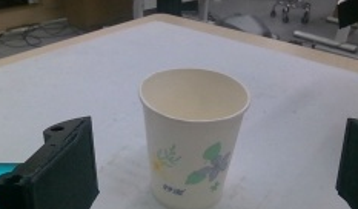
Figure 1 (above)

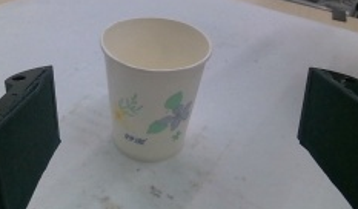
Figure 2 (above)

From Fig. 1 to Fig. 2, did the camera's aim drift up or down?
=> down
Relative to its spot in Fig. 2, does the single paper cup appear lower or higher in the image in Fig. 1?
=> lower
